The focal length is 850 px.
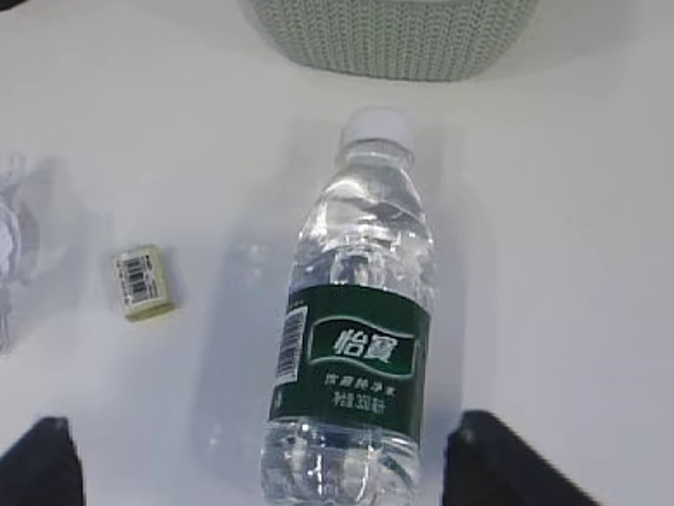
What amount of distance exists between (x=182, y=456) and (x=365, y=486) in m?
0.094

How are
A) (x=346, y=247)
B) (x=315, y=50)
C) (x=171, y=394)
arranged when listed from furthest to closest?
1. (x=315, y=50)
2. (x=171, y=394)
3. (x=346, y=247)

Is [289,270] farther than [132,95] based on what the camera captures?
No

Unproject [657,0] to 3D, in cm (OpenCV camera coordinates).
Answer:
(16.2, -12.8, 45.1)

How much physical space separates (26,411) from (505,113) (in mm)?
269

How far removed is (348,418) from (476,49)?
19.1 cm

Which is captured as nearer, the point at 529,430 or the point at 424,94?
the point at 529,430

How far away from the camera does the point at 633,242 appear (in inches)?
15.63

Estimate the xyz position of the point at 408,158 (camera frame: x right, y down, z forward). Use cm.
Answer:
(3.2, -4.2, 38.3)

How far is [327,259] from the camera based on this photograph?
0.341 m

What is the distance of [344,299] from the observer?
329mm

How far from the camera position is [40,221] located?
0.413 m

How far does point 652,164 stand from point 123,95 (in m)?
0.264

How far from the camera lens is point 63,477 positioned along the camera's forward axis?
0.104m

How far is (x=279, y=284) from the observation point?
1.295 ft

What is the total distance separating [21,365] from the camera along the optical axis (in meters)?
0.382

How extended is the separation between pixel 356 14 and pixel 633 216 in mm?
156

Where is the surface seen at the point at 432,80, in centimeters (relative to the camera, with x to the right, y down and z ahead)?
(4.8, -8.7, 43.2)

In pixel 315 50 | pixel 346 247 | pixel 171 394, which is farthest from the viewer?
pixel 315 50

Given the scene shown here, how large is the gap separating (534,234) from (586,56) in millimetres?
103

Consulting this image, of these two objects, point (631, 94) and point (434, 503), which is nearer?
point (434, 503)

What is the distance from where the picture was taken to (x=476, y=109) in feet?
1.411

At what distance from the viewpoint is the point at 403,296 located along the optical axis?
1.097ft
